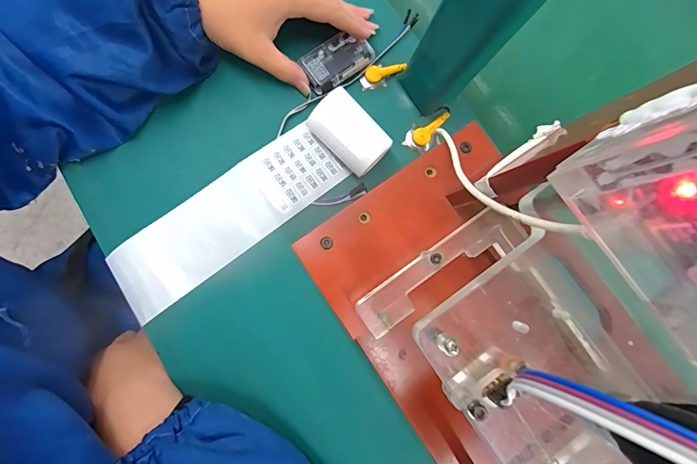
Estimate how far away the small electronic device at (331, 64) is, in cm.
36.0
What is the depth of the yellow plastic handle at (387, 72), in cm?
37.0
